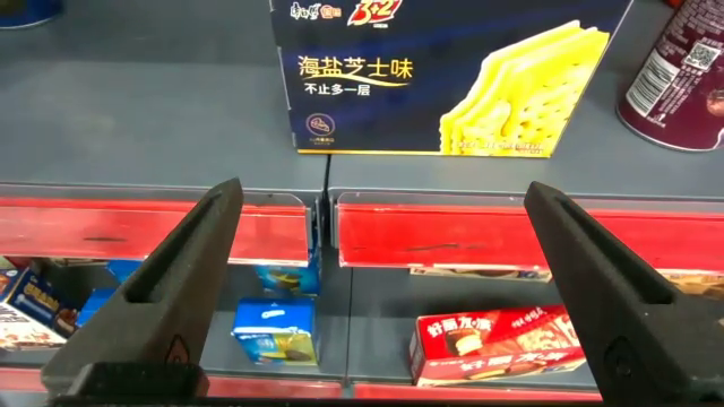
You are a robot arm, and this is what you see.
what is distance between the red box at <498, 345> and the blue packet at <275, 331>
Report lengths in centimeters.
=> Just about 27.2 centimeters.
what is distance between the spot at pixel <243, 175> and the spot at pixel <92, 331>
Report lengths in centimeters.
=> Just about 16.5 centimeters.
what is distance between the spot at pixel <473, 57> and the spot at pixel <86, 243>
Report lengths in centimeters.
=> Just about 25.1 centimeters.
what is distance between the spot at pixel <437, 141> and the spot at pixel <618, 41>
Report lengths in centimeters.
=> Just about 22.6 centimeters.
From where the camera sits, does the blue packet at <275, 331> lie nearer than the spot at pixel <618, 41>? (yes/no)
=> no
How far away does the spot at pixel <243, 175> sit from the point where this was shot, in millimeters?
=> That's 225 millimeters.
